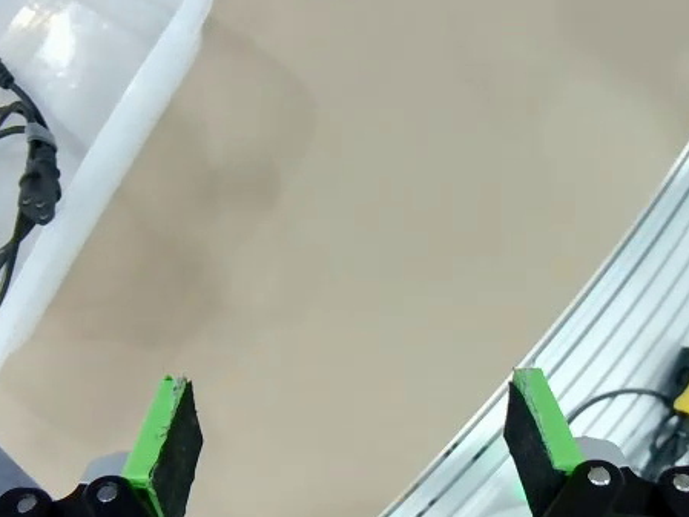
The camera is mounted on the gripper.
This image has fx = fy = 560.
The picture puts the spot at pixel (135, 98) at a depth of 29.2 centimeters.
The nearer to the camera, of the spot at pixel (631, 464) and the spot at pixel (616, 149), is the spot at pixel (616, 149).
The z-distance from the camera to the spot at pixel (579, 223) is 43.3 centimeters.
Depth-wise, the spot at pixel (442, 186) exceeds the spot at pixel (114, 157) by 9.6 centimeters.
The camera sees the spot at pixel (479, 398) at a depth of 43.0 centimeters.
